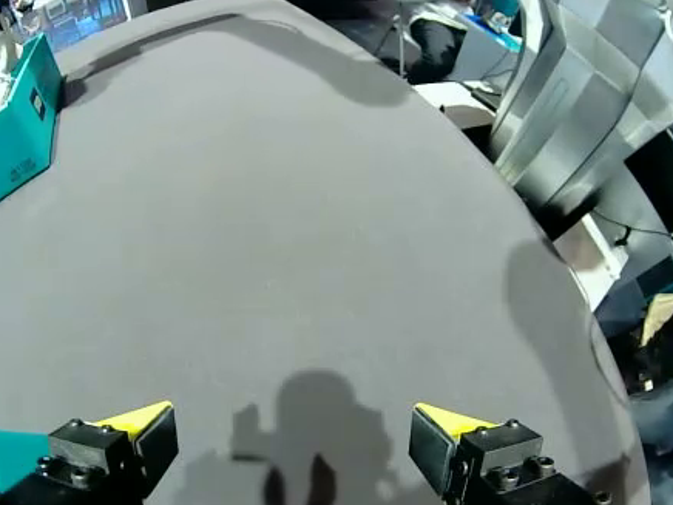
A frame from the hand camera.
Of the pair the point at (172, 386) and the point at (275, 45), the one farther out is the point at (275, 45).
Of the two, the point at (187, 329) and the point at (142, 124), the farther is the point at (142, 124).
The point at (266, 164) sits 39 cm from the camera.
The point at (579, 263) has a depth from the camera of 69 cm.
